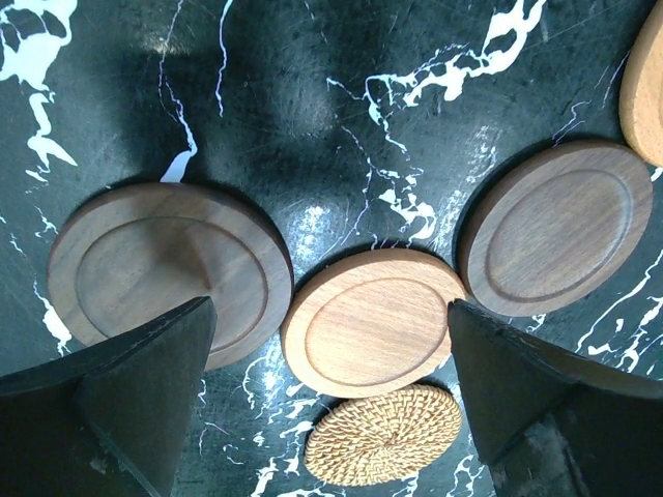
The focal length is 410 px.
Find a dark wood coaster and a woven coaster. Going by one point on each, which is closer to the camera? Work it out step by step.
Dark wood coaster: pixel (143, 249), depth ≈ 14.3 cm
Woven coaster: pixel (380, 439), depth ≈ 24.1 cm
Compare the depths: 14.3 < 24.1
Answer: dark wood coaster
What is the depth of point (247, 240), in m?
0.149
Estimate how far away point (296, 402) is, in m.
0.217
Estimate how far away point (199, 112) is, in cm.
12.8
